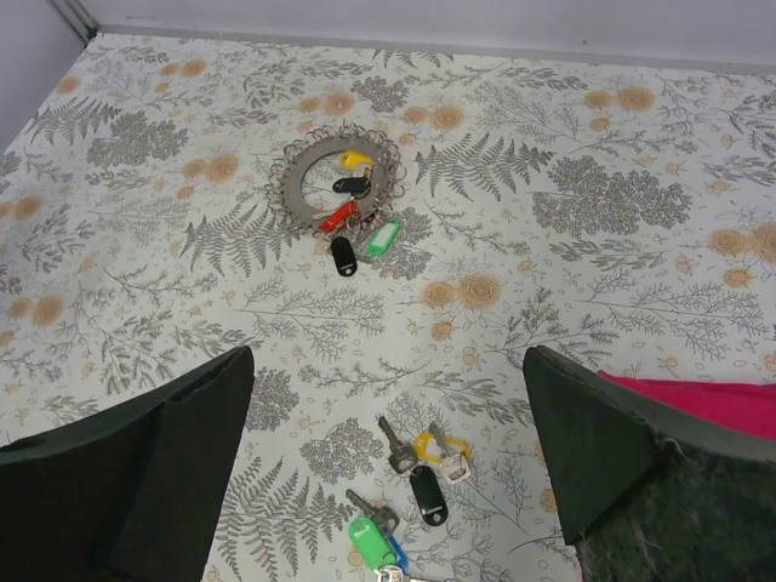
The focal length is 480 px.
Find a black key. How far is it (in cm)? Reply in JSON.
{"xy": [429, 497], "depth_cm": 39.1}
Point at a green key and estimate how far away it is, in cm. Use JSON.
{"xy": [367, 538], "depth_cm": 37.6}
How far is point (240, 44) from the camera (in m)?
0.711
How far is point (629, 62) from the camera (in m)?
0.569
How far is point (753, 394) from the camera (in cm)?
37.4
